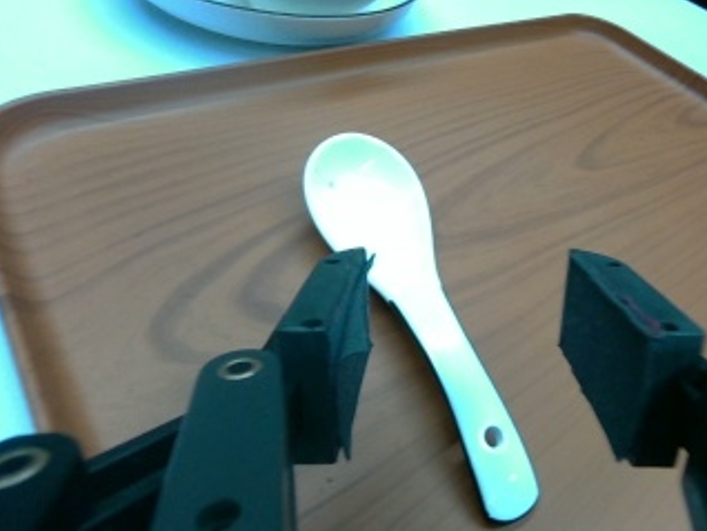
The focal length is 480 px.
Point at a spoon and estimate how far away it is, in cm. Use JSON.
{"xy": [365, 198], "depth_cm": 17.7}
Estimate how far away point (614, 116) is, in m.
0.282
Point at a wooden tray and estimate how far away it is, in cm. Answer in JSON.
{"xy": [579, 147], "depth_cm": 25.2}
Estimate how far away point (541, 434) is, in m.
0.143
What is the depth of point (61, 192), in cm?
16.6
